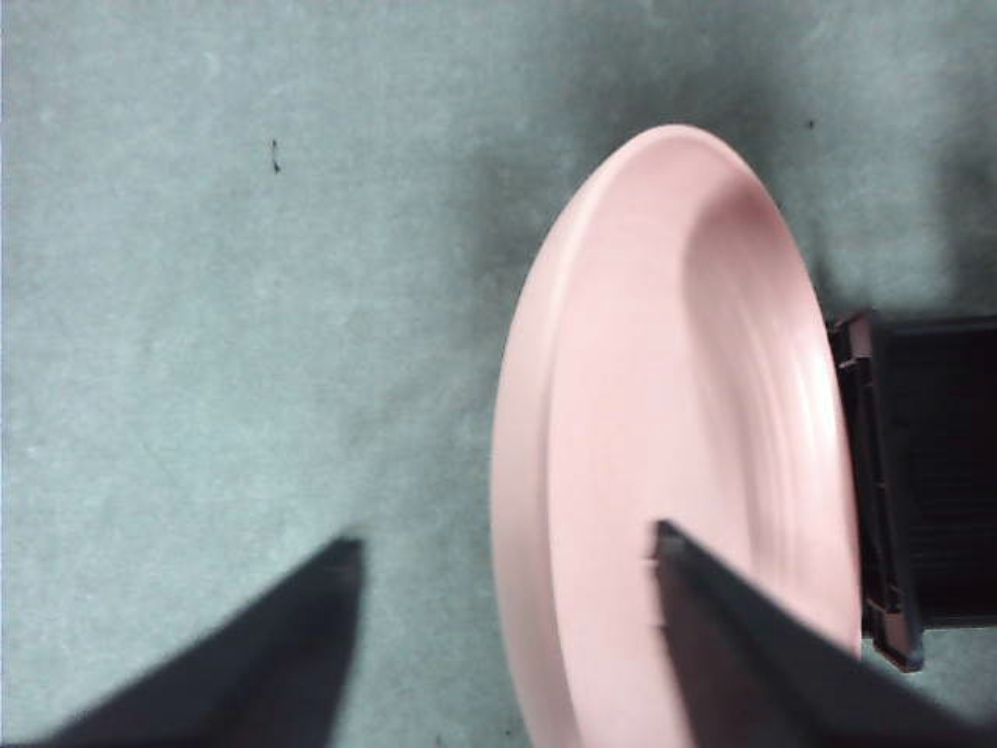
the pink plate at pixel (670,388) horizontal offset from tool tip = right: 5 cm
TCP to the pink plate along tool axis = 11 cm
